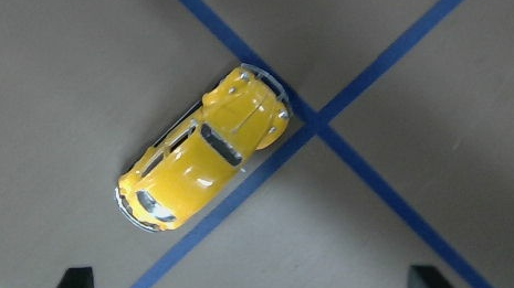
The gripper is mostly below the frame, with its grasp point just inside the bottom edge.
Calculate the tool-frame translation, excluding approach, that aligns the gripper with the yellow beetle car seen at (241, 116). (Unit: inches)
You'd move 0.1 in right and 1.2 in up.

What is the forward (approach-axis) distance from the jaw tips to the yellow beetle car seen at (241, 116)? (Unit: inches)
Looks like 5.4 in.

